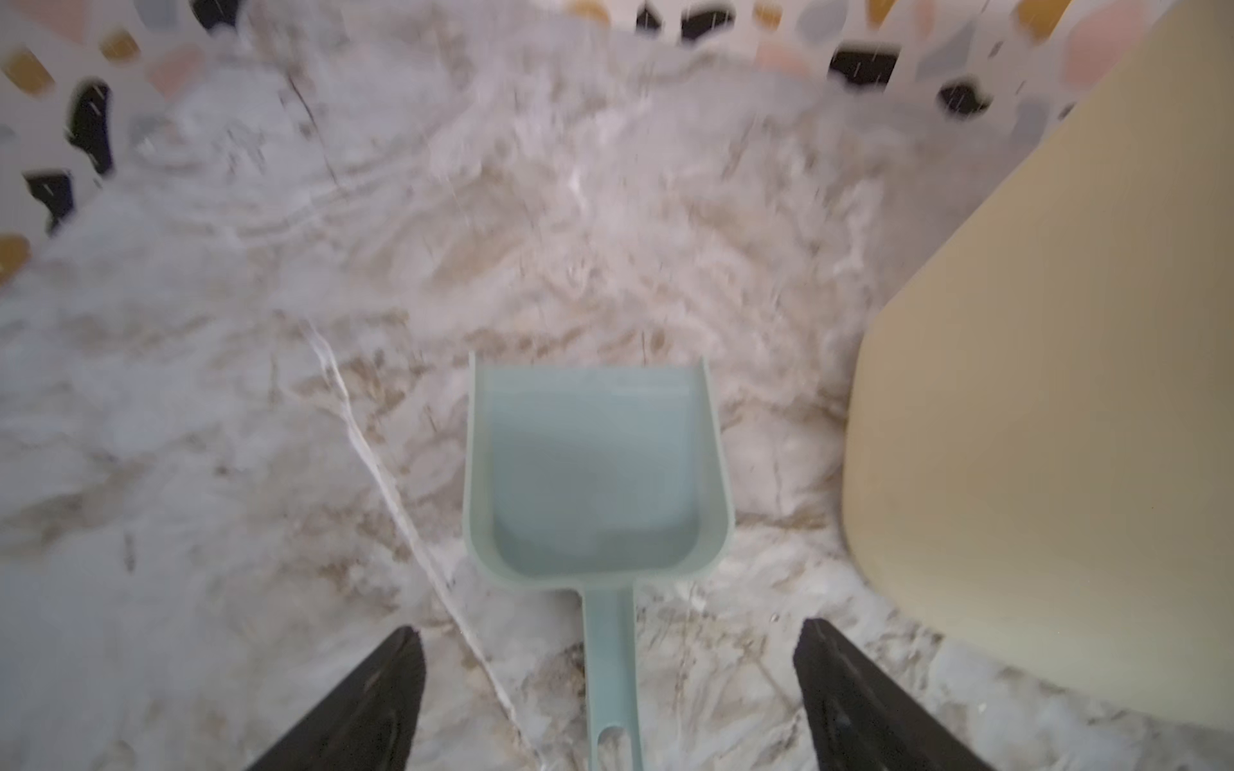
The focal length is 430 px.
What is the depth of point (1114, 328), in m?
0.11
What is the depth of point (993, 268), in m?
0.16
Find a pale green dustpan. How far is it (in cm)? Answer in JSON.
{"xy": [594, 467], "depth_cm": 22.3}
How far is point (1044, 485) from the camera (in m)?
0.13
